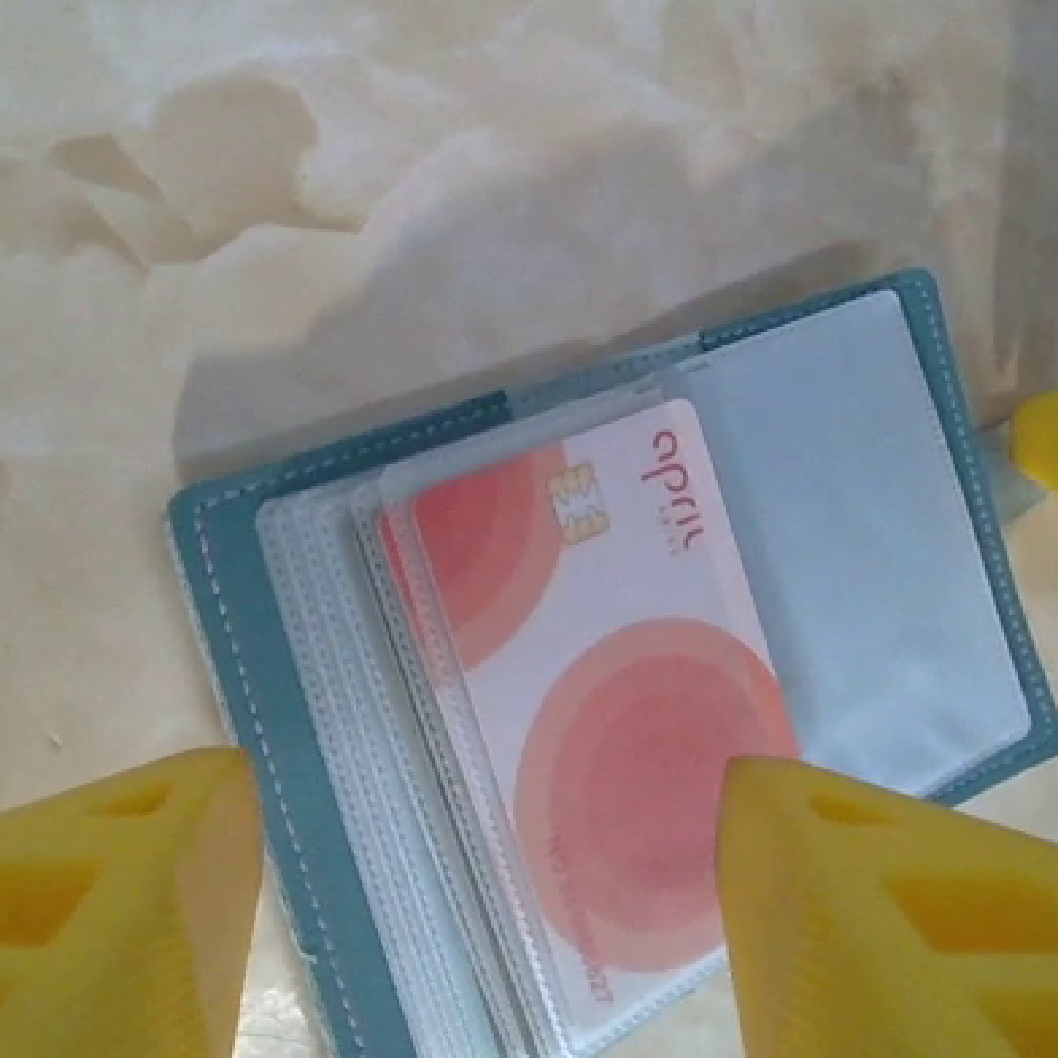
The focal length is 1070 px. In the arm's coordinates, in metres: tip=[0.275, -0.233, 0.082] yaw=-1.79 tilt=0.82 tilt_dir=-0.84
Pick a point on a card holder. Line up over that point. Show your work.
Card holder: at (881, 624)
Spot straight below the gripper: (249, 734)
Offset right in the image ≈ 0.123 m
Offset up in the image ≈ 0.015 m
Image right, in the arm's axes = (cos(yaw), sin(yaw)) = (cos(-1.79), sin(-1.79)) = (-0.217, -0.976)
Image up, in the arm's axes = (-sin(yaw), cos(yaw)) = (0.976, -0.217)
Move = offset right · image right + offset up · image up = 0.123 · (-0.217, -0.976) + 0.015 · (0.976, -0.217) = (-0.012, -0.123) m
New position = tip + move = (0.275, -0.233) + (-0.012, -0.123) = (0.263, -0.356) m
Distance to move = √((-0.012)² + (-0.123)²) = 0.124 m
Lined up already (within 0.02 m)? 0.124 ≥ 0.02, so no
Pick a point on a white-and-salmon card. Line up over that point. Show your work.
White-and-salmon card: at (592, 605)
Spot straight below the gripper: (249, 734)
Offset right in the image ≈ 0.051 m
Offset up in the image ≈ 0.019 m
Image right, in the arm's axes = (cos(yaw), sin(yaw)) = (cos(-1.79), sin(-1.79)) = (-0.217, -0.976)
Image up, in the arm's axes = (-sin(yaw), cos(yaw)) = (0.976, -0.217)
Move = offset right · image right + offset up · image up = 0.051 · (-0.217, -0.976) + 0.019 · (0.976, -0.217) = (0.007, -0.054) m
New position = tip + move = (0.275, -0.233) + (0.007, -0.054) = (0.282, -0.287) m
Distance to move = √(0.007² + (-0.054)²) = 0.054 m
Lined up already (within 0.02 m)? 0.054 ≥ 0.02, so no
